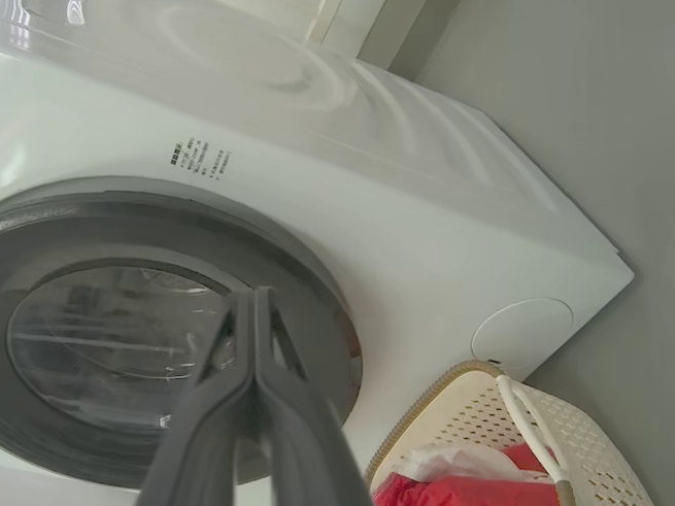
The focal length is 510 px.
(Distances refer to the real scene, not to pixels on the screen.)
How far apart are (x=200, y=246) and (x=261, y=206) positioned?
0.219 ft

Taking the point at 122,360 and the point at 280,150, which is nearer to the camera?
the point at 280,150

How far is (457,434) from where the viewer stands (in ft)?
2.05

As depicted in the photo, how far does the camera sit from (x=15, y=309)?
0.47 metres

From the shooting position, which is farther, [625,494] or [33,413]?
[33,413]

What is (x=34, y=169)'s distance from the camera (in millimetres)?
387

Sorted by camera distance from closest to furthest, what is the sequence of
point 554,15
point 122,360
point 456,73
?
point 122,360, point 554,15, point 456,73

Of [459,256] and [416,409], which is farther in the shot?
[416,409]

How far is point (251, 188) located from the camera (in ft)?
1.41

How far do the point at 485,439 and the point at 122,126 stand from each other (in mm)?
512

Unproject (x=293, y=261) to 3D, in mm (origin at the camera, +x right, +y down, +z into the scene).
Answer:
(-39, 7, 436)

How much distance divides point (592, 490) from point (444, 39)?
941 mm

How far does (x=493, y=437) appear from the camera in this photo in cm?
61.3

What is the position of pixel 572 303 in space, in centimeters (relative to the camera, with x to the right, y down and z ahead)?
(23.0, 4.9, 56.5)

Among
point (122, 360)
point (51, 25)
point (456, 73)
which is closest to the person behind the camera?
point (51, 25)

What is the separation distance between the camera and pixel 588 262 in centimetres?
53.3

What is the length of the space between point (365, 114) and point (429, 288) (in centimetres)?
19.8

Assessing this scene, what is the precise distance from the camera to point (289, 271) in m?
0.44

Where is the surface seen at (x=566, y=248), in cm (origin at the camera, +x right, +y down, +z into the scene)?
(20.8, -0.5, 52.0)

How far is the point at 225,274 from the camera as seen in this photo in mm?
436

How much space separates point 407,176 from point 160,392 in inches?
16.80

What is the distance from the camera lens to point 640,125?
2.038 feet

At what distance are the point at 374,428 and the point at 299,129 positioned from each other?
39.9 cm
